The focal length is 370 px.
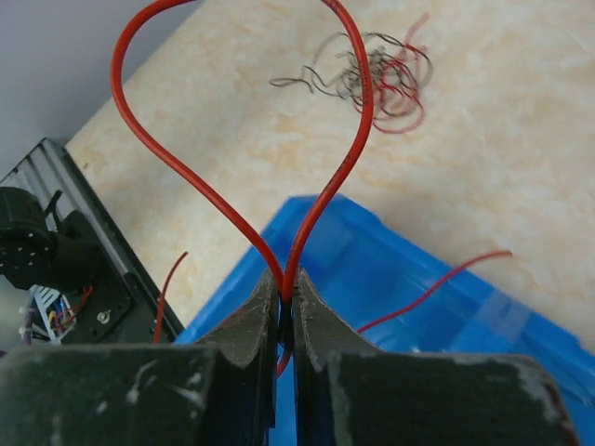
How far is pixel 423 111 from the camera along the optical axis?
378 millimetres

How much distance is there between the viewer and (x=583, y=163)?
303 millimetres

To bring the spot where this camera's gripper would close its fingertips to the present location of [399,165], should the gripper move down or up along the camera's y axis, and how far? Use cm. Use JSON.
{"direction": "up", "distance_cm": 8.1}

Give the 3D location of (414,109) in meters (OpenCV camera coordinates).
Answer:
(0.123, -0.124, 0.383)

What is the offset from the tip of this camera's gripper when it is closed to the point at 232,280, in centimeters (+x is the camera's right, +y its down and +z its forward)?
(-4.1, 1.8, 10.5)

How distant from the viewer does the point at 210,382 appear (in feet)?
0.105

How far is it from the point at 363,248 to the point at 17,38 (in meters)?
0.584

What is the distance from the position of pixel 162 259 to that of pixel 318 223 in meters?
0.228

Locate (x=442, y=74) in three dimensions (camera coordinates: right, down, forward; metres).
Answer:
(0.156, -0.162, 0.386)

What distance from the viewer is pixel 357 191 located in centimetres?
37.1

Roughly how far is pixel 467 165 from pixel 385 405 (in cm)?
35.2

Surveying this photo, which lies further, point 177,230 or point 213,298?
point 177,230

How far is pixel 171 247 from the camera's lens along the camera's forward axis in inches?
17.05

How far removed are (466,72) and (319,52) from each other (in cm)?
18.4

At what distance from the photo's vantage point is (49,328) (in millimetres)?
452

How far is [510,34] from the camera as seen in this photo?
37.4 cm

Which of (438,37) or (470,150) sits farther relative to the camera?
(438,37)

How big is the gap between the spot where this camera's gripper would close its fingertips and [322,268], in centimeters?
18.9

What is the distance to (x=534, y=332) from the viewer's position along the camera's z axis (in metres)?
0.224

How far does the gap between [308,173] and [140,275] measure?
0.769ft

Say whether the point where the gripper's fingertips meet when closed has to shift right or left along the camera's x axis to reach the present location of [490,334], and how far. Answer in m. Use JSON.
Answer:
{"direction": "right", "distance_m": 0.103}

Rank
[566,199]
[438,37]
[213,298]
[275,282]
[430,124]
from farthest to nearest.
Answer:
[438,37]
[430,124]
[566,199]
[213,298]
[275,282]

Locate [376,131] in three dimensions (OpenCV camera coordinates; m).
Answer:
(0.084, -0.101, 0.390)

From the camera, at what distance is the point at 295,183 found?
40.3cm

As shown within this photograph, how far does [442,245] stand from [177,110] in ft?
1.346

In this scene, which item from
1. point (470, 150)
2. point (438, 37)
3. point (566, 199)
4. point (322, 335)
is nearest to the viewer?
point (322, 335)
